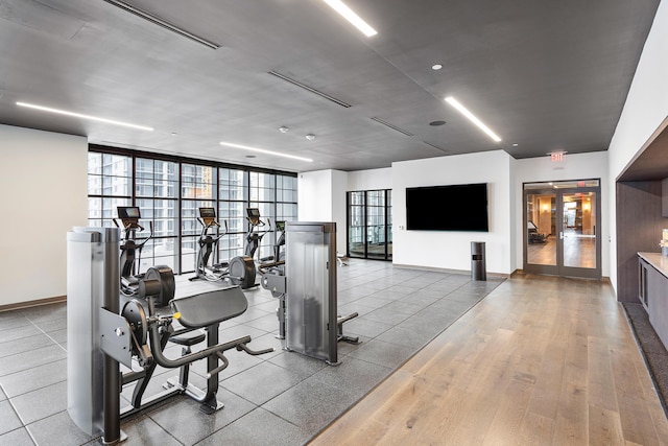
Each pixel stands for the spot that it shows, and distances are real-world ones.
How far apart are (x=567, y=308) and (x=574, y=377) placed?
8.82ft

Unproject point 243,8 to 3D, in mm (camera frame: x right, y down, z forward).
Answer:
(-666, -1578, 2578)

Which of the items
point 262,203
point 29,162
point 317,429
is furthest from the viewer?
point 262,203

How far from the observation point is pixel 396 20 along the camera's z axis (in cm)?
273

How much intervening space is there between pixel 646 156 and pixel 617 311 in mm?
2778

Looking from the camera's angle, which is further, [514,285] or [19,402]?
[514,285]

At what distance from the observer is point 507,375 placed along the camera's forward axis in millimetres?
3186

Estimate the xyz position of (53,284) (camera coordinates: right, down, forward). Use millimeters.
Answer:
(-4833, 1062, 6027)

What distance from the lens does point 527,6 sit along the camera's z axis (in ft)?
8.42

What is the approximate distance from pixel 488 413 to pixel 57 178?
23.6ft

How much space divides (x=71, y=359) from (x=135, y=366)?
0.99 meters

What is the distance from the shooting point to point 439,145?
24.6 feet

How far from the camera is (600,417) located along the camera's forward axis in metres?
2.52

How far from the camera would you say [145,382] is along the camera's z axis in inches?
100

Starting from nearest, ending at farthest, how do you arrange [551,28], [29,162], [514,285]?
[551,28] < [29,162] < [514,285]

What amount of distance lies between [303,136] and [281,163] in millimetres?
3393

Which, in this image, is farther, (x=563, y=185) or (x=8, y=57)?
(x=563, y=185)

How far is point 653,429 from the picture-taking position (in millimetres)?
2367

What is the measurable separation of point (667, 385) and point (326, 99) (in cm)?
446

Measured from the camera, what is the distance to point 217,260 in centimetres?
902

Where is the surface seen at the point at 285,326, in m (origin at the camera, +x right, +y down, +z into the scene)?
(-0.57, 1.21, 4.09)

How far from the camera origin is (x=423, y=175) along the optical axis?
30.1 ft

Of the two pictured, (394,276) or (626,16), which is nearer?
(626,16)
